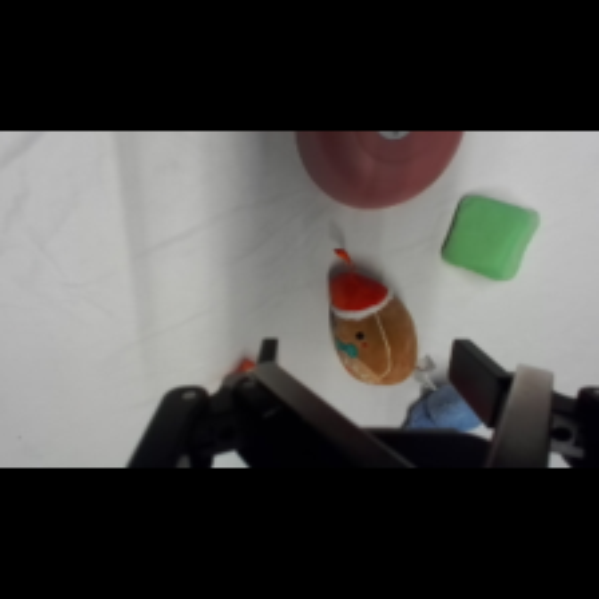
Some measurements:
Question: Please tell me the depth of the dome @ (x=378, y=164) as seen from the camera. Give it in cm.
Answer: 30.2 centimeters.

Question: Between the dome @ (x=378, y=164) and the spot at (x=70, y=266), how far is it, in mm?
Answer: 350 millimeters.

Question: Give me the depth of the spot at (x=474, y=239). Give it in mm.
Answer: 361 millimeters.

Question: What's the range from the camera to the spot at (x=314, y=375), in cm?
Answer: 43.6 centimeters.

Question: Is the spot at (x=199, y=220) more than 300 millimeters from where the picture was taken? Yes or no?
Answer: Yes.

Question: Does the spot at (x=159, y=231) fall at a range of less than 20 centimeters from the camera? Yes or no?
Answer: No.

